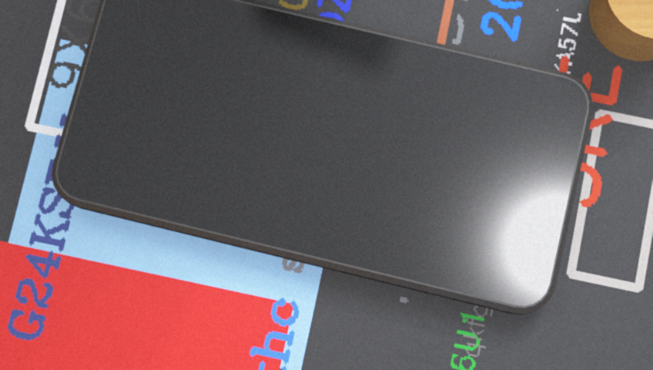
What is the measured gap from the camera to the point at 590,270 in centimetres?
32.6

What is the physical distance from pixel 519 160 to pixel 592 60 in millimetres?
39

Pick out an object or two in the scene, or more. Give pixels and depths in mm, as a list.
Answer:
- phone (329, 146): 324 mm

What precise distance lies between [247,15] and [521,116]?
0.082 metres

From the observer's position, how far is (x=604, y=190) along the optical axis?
32.9 centimetres

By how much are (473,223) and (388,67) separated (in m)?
0.050

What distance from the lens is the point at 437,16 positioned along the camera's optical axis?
0.338 m

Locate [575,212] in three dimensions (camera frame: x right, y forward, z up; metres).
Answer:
(0.070, 0.328, -0.008)

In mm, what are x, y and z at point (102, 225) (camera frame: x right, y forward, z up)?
(-63, 330, -11)

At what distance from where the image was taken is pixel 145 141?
1.068ft

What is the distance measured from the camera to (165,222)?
0.322 metres

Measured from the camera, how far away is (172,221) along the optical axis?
12.66 inches

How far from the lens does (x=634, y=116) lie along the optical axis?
0.333m

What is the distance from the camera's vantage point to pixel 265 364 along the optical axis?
32.3cm

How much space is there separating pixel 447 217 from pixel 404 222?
0.012m
